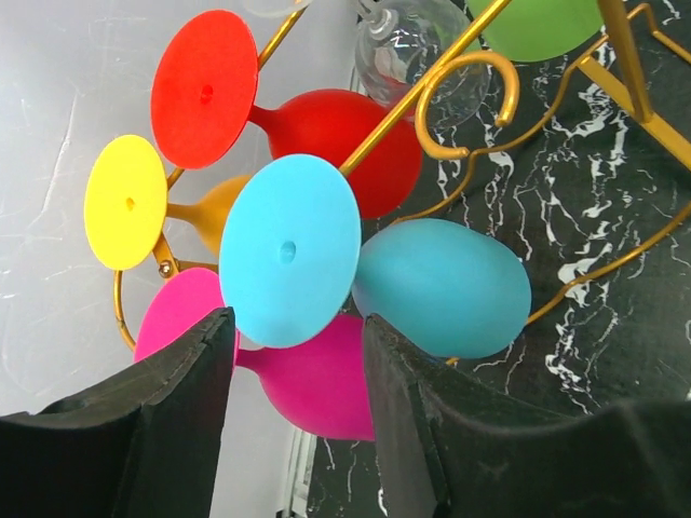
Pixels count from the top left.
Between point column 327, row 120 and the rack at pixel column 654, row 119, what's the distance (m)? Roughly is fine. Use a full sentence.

The straight-line distance between point column 327, row 120 and the rack at pixel column 654, row 119 is 0.26 m.

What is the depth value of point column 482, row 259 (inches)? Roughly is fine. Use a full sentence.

Along the camera's viewing axis, point column 482, row 259 is 10 in out.

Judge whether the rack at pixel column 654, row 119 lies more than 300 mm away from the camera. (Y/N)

Y

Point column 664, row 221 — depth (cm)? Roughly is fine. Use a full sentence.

The estimated depth of point column 664, row 221 from the camera is 40 cm.

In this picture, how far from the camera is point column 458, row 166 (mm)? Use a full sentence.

From where the picture was taken, point column 458, row 166 is about 510 mm away.

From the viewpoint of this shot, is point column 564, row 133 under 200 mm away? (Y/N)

N

